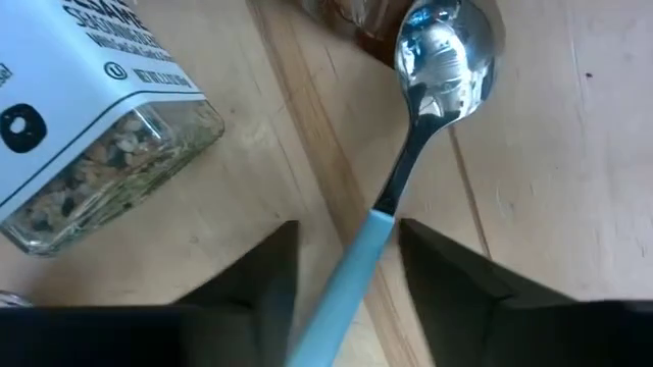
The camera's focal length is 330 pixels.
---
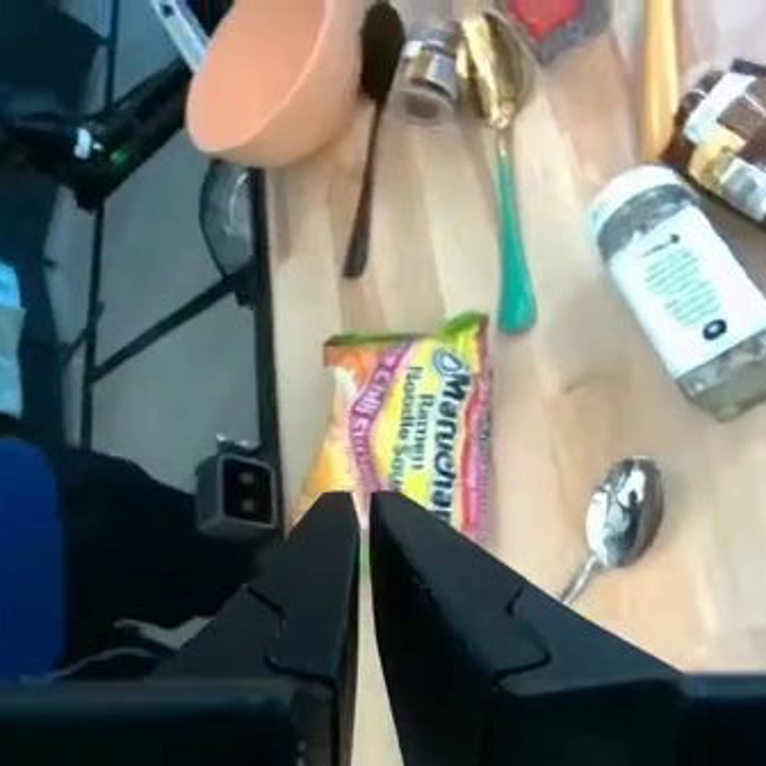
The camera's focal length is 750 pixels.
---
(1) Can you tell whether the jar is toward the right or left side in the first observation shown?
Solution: left
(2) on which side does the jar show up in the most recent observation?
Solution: right
